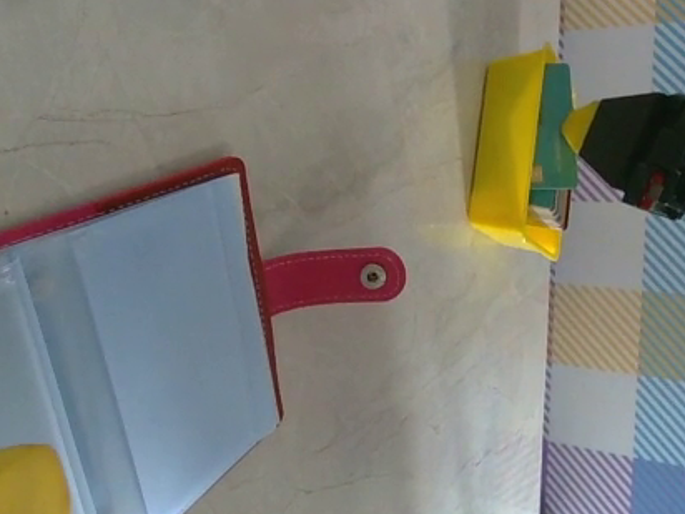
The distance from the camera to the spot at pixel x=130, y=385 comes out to 18.3cm.
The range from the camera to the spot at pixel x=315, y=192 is 26.9cm.
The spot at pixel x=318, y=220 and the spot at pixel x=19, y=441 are 14.5cm apart.
